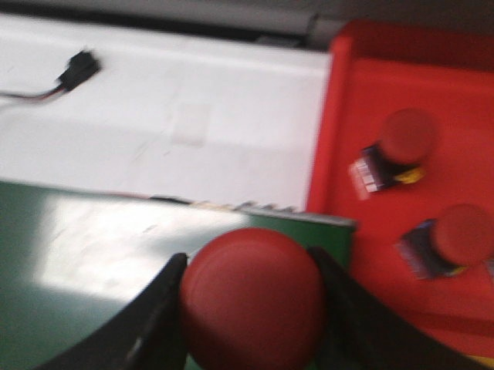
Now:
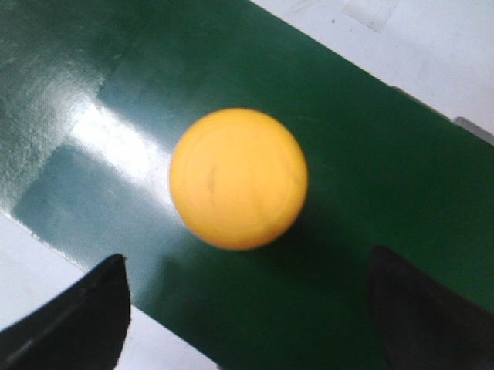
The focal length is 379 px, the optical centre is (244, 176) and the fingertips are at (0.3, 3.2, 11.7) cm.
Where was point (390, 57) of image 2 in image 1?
[217, 160]
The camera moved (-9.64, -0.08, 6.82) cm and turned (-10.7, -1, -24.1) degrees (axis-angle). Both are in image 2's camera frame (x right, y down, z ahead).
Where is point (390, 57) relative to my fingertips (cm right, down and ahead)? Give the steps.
In image 1: (217, 160)
Lens distortion: small
Without the rotation = (217, 160) rotated by (10.7, 1, 24.1) degrees = (247, 81)
Disparity in x = 247 - 390 = -143 px
Pixels from centre = 247 - 244 = 3 px
Depth = (focal length * move right - pixels from centre * move ahead) / disparity = (379 * (-9.64) - 3 * 6.82) / (-143) = (-3653.56 - 20.46) / (-143) = -3674.02 / (-143) = 25.7 cm
Right of the camera = (x - centre x) * depth / focal length = (390 - 244) * 25.7 / 379 = 9.9 cm
Down from the camera = (y - centre y) * depth / focal length = (57 - 176) * 25.7 / 379 = -8.1 cm
From the fingertips = (right, down, depth) - fingertips = (9.9, -8.1, 25.7) - (0.3, 3.2, 11.7) = (9.6, -11.3, 14.0) cm
Between the fingers? no
